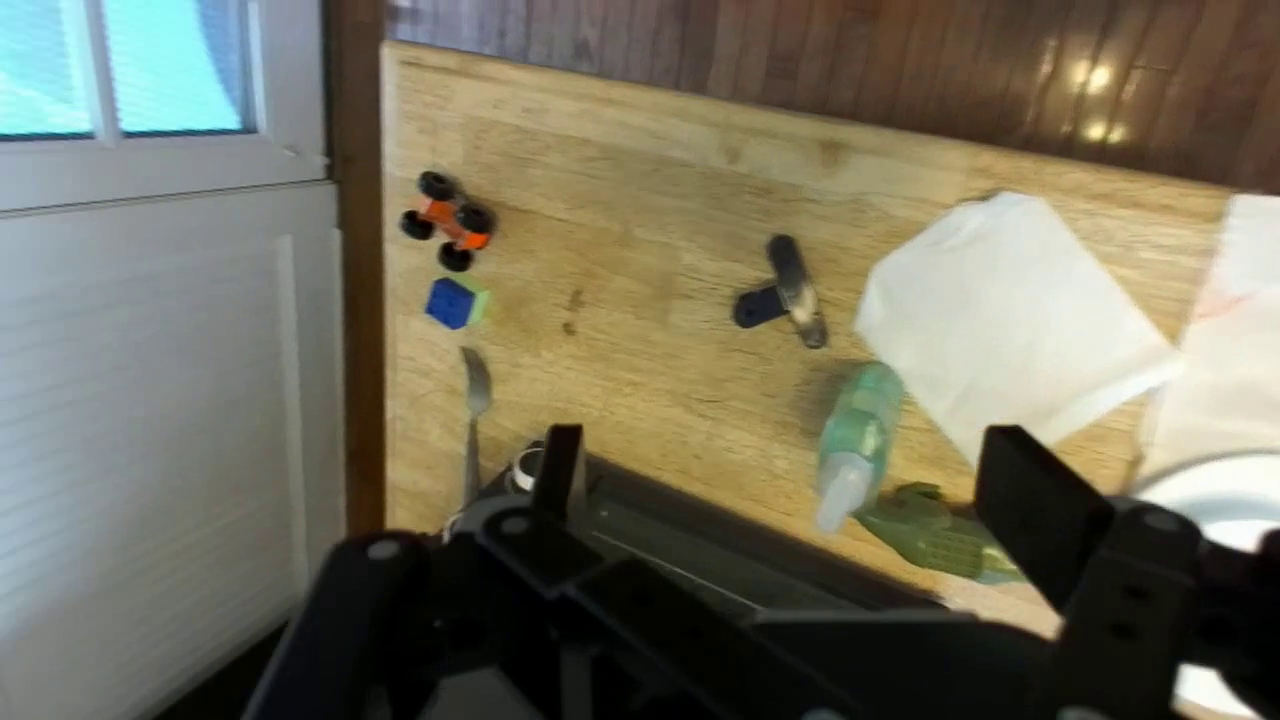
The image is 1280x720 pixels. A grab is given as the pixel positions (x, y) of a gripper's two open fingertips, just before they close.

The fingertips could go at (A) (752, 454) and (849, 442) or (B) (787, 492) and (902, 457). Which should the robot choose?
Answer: B

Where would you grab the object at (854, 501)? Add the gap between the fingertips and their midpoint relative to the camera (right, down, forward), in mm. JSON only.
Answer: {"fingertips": [[802, 485], [890, 470]], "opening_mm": 49, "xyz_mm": [108, 61, 396]}

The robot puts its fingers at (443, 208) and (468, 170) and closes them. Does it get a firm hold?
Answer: Yes

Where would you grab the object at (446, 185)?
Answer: [[444, 160], [457, 207]]

